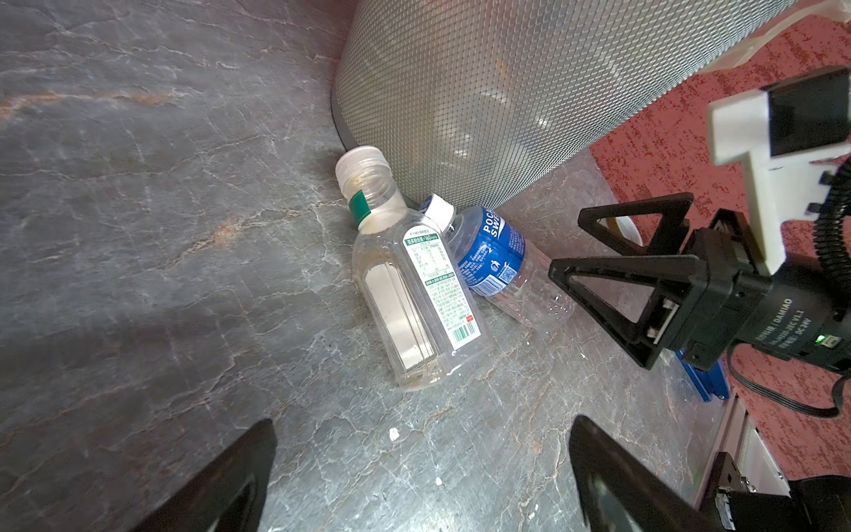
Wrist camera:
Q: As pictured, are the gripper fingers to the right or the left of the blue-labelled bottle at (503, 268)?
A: left
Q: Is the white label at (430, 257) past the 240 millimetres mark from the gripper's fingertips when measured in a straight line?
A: no
